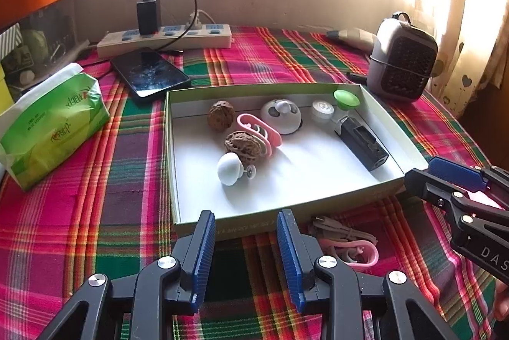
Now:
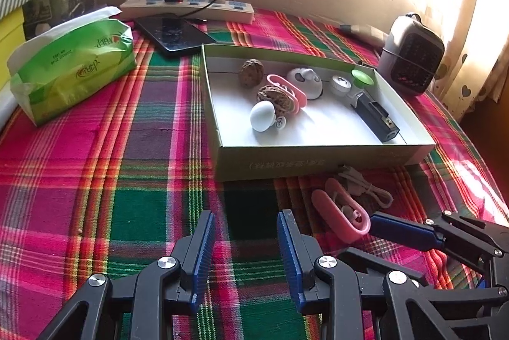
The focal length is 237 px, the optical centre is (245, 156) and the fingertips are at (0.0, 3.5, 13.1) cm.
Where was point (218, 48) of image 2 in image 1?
[184, 93]
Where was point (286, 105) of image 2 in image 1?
[255, 152]
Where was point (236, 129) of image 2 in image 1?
[202, 188]
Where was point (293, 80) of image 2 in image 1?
[267, 116]
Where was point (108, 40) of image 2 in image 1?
[78, 96]
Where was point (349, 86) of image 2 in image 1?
[332, 111]
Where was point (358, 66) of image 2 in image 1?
[343, 83]
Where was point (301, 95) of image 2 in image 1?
[274, 134]
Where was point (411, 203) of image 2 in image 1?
[401, 238]
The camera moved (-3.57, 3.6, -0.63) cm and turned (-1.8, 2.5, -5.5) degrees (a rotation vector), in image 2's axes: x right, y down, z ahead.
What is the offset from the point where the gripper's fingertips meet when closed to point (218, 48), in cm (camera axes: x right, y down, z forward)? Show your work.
Same point in image 1: (184, 93)
Lens distortion: small
Corrected for the turn = (184, 93) rotated by (1.8, -2.5, 5.5) degrees = (179, 78)
Shift in x = 179 − 218 = -39 px
Pixels from centre = 179 − 245 = -66 px
Depth = (focal length × move right − pixels from centre × move ahead) / shift = (237 × (-3.57) − (-66) × (-0.63)) / (-39) = (-846.09 − 41.58) / (-39) = -887.67 / (-39) = 22.8 cm
Right of the camera ≈ -2.9 cm
Down from the camera ≈ -11.3 cm
From the fingertips = (right, down, depth) − fingertips = (-2.9, -11.3, 22.8) − (0.0, 3.5, 13.1) = (-2.9, -14.8, 9.7) cm
Between the fingers? no
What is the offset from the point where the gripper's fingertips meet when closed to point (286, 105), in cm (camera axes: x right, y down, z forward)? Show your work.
Same point in image 1: (255, 152)
Lens distortion: small
Corrected for the turn = (255, 152) rotated by (1.8, -2.5, 5.5) degrees = (245, 145)
Shift in x = 245 − 286 = -41 px
Pixels from centre = 245 − 245 = 0 px
Depth = (focal length × move right − pixels from centre × move ahead) / shift = (237 × (-3.57) − 0 × (-0.63)) / (-41) = (-846.09 − 0) / (-41) = -846.09 / (-41) = 20.6 cm
Right of the camera ≈ 3.6 cm
Down from the camera ≈ -4.6 cm
From the fingertips = (right, down, depth) − fingertips = (3.6, -4.6, 20.6) − (0.0, 3.5, 13.1) = (3.6, -8.1, 7.5) cm
Between the fingers? no
